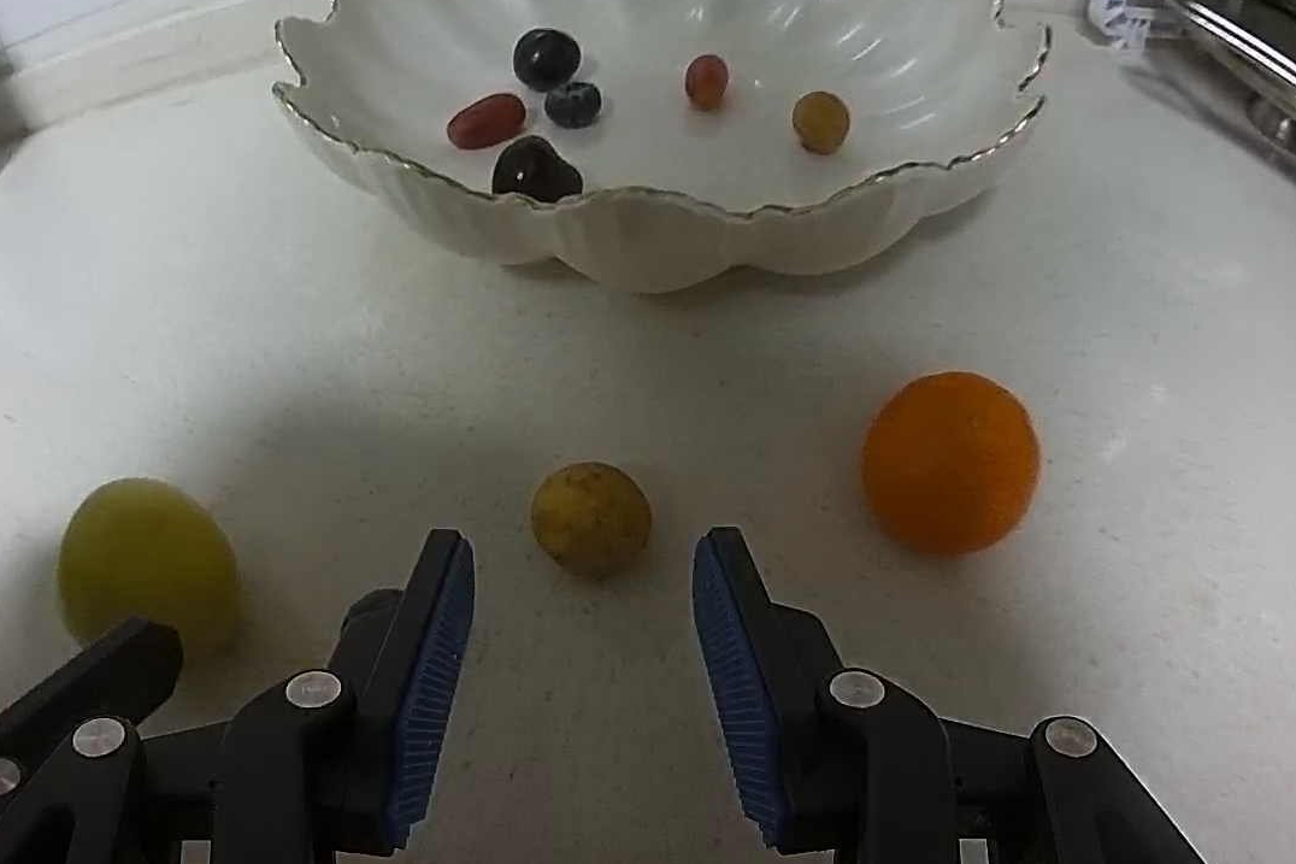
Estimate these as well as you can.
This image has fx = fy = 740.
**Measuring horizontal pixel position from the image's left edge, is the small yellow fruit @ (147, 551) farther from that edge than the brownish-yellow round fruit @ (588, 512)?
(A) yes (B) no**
B

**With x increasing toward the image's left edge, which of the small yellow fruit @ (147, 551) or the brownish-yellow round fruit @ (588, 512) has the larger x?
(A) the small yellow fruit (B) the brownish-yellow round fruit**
A

